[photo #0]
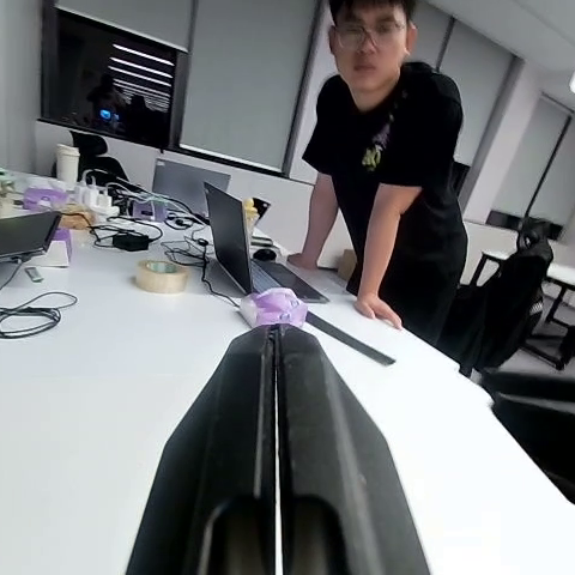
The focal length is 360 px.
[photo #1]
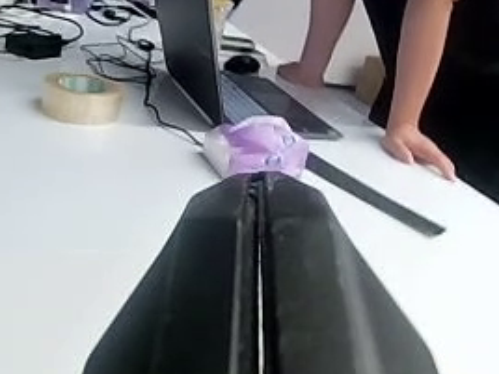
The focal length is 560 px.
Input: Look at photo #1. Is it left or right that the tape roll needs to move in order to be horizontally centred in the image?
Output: right
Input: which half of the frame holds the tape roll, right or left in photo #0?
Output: left
